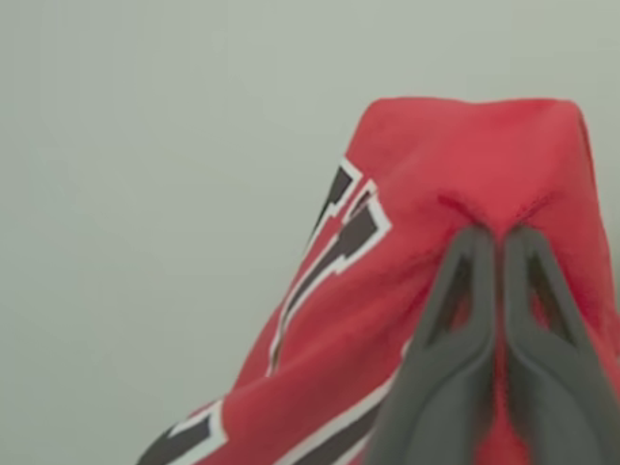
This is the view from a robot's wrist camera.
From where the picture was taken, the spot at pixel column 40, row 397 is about 0.508 m away.
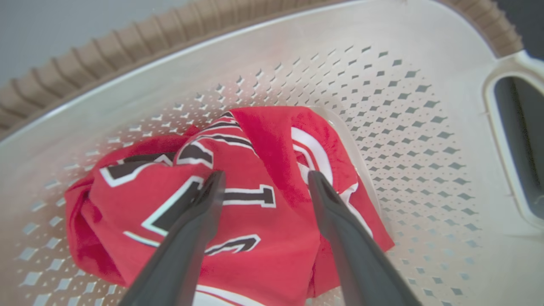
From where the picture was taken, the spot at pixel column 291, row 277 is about 0.128 m away.
